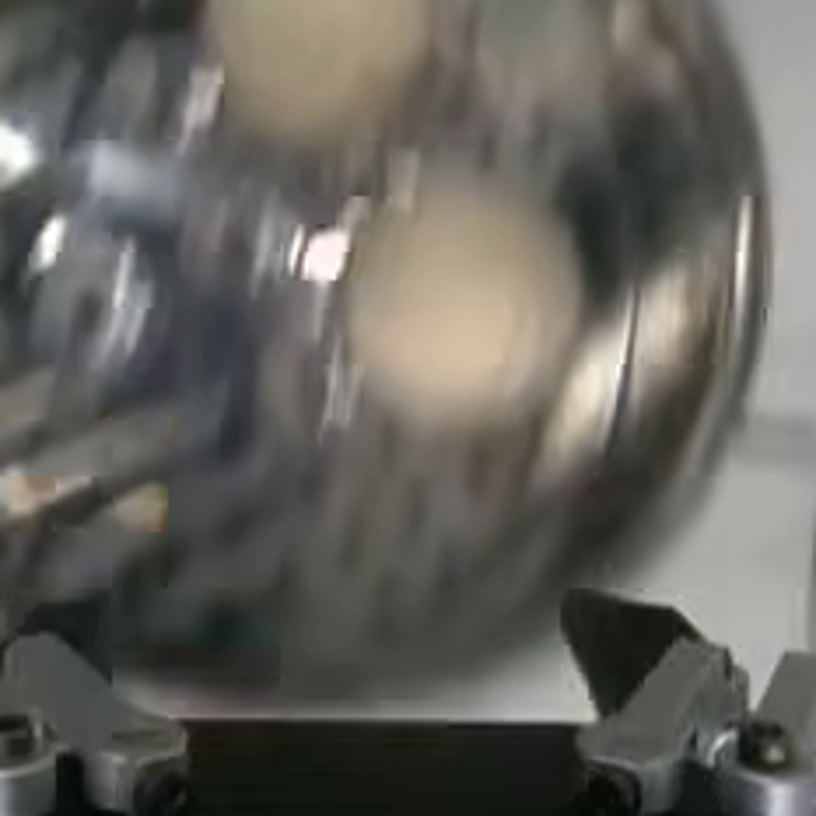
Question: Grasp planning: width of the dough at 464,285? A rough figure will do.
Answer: 7 centimetres.

